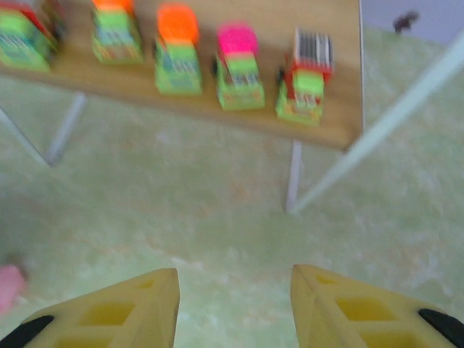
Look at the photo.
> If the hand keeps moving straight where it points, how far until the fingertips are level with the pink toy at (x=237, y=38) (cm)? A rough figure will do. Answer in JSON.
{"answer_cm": 14}
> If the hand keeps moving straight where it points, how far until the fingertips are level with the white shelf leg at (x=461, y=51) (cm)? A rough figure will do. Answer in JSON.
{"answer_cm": 6}
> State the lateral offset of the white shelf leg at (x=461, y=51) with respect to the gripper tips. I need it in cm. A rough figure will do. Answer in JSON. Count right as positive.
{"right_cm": 10}
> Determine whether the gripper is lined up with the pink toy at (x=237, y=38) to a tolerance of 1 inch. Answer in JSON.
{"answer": false}
